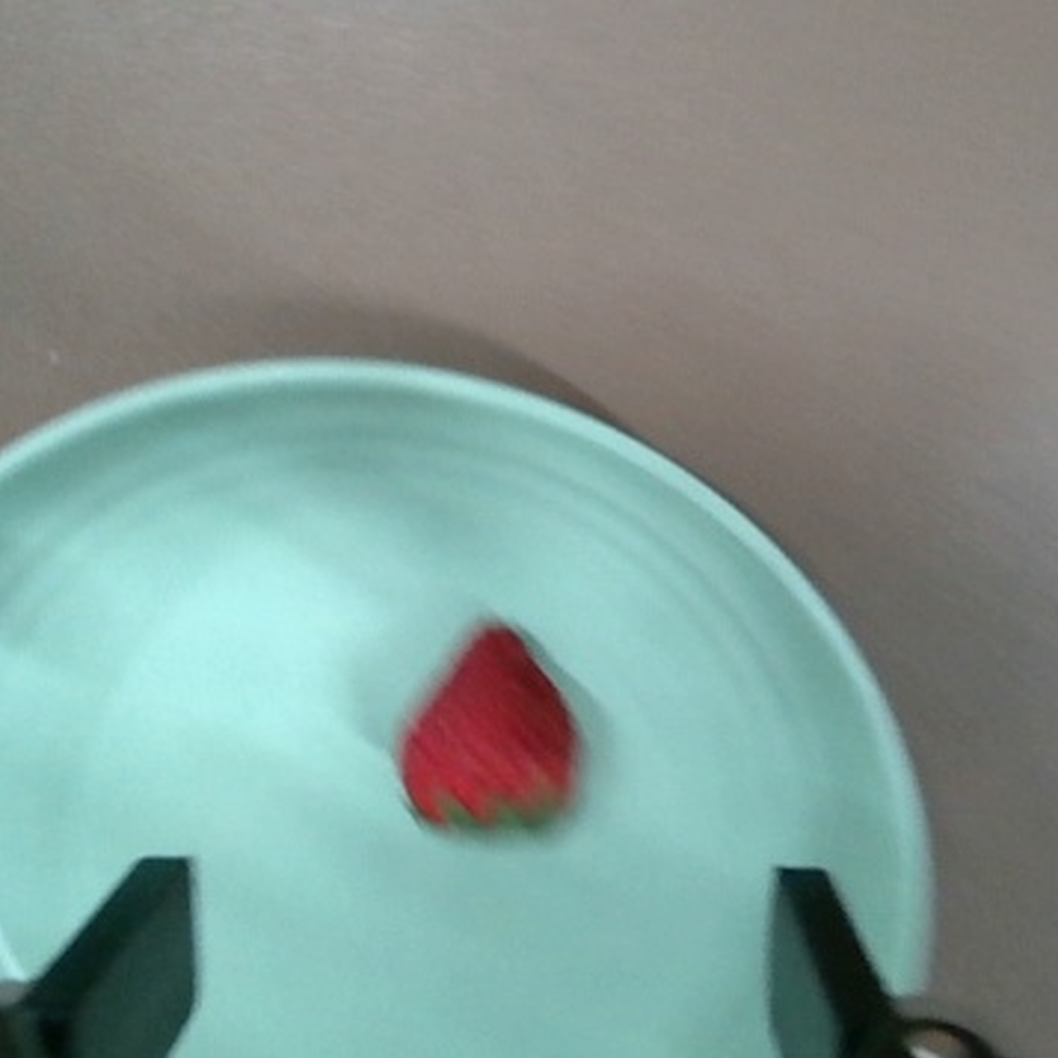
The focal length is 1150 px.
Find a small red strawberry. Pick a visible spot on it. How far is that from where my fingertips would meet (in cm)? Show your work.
Where the fingertips would meet: at (482, 945), depth ≈ 16.4 cm
Small red strawberry: at (490, 751), depth ≈ 19.1 cm
Ahead = object depth − fingertip depth = 19.1 − 16.4 = 2.7 cm
Right of the fingertips ≈ 0.0 cm
Down from the fingertips ≈ -2.2 cm
Total distance = √(ahead² + right² + down²) = √(2.7² + 0.0² + (-2.2)²) = 3.5 cm
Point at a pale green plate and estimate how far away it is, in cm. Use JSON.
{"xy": [167, 629], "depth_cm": 20.7}
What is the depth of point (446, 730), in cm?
19.1
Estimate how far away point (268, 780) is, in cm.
21.6
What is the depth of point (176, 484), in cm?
19.3
